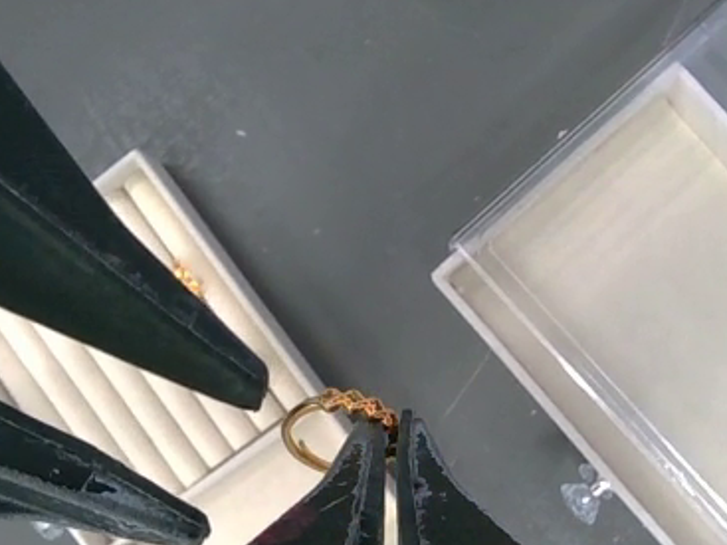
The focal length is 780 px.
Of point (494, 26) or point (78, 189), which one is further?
point (494, 26)

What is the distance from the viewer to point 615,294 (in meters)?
0.330

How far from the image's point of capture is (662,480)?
1.025 feet

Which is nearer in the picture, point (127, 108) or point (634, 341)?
point (634, 341)

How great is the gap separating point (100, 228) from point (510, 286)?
0.725 ft

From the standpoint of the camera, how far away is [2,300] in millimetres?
148

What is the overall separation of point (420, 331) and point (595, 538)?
0.429 ft

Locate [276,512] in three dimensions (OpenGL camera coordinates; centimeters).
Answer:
(-4.2, -11.7, -37.6)

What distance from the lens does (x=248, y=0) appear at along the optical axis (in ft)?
1.341

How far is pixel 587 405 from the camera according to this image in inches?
12.37

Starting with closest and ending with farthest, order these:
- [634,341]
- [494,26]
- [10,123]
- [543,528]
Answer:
1. [10,123]
2. [634,341]
3. [543,528]
4. [494,26]

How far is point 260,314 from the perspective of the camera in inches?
14.56

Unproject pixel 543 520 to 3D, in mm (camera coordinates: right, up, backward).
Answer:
(87, -120, -364)

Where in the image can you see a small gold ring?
(319,417)

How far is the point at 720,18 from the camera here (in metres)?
0.279

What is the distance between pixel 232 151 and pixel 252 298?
0.259ft

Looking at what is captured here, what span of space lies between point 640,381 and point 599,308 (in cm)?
3.6

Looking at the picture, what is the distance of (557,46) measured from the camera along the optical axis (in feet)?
1.267
